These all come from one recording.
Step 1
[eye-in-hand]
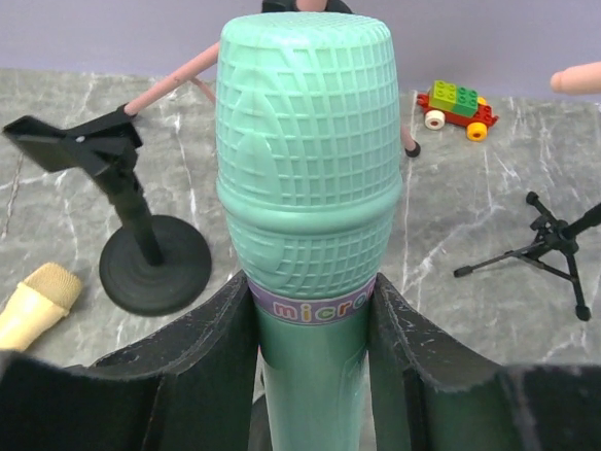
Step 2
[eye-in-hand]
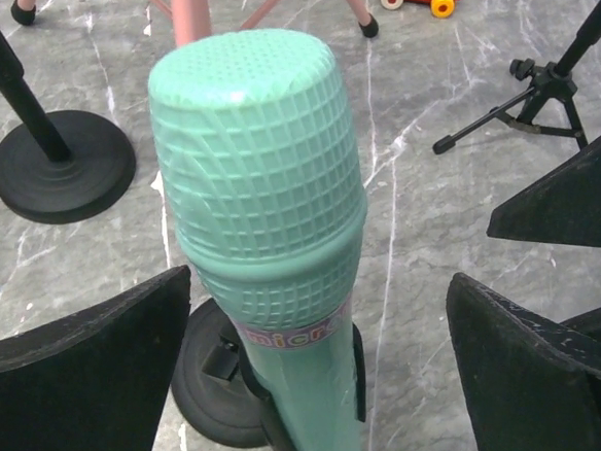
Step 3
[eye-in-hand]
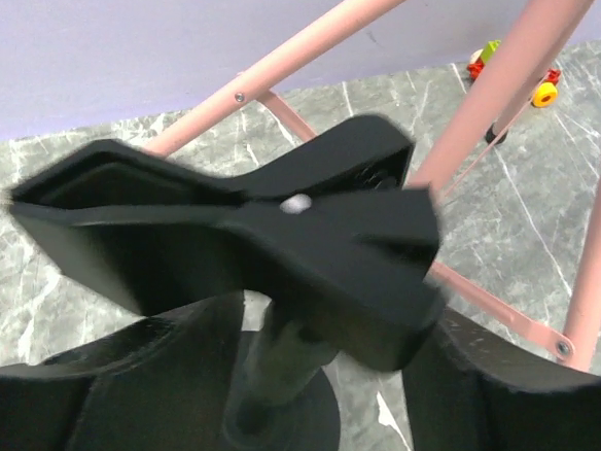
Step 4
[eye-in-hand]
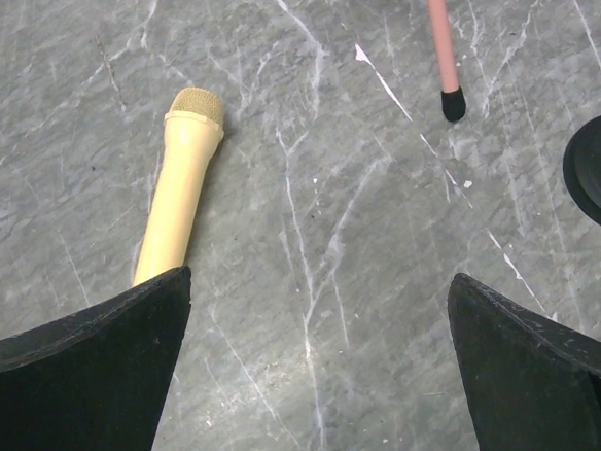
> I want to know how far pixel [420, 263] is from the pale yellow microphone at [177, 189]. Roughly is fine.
0.20 meters
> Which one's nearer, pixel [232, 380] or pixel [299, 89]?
pixel [232, 380]
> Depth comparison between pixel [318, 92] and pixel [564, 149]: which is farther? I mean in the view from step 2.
pixel [564, 149]
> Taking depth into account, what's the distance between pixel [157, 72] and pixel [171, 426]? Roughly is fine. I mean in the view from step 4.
0.32 meters
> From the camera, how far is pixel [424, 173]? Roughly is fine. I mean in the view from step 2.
0.43 meters
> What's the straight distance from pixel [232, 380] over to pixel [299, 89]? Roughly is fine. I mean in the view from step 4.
0.26 meters
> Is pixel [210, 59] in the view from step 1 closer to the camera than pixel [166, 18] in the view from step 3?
no
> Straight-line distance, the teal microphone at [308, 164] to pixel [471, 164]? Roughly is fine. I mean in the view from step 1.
0.57 meters
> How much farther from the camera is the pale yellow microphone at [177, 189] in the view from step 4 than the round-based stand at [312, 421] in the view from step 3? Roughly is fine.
0.10 meters
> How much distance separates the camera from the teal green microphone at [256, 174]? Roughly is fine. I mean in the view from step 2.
0.08 meters
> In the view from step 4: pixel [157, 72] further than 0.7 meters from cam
no
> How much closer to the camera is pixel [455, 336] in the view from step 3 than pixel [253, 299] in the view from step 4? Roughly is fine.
0.27 meters
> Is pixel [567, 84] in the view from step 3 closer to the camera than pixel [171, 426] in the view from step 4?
no
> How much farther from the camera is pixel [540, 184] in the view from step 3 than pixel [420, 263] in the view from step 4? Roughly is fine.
0.08 meters
